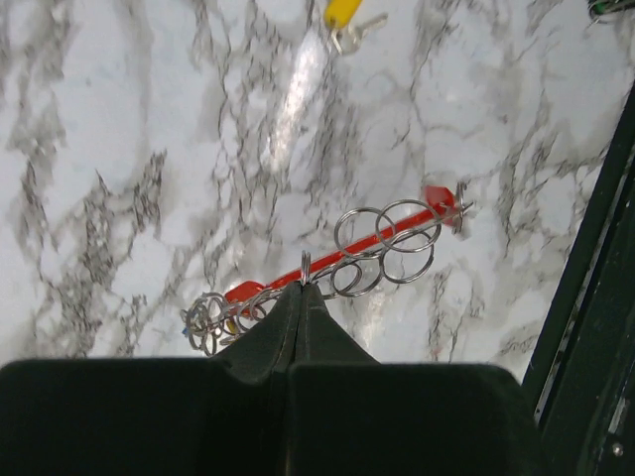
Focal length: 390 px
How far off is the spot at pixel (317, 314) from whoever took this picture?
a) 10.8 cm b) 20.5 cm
a
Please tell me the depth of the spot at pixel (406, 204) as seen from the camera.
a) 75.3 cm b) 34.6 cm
b
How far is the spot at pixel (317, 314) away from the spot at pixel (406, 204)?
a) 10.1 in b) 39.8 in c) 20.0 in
a
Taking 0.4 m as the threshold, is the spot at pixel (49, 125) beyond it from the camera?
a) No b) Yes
a
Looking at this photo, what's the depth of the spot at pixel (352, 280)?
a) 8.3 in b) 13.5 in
b
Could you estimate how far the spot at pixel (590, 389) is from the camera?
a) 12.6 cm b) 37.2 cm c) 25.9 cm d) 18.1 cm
b
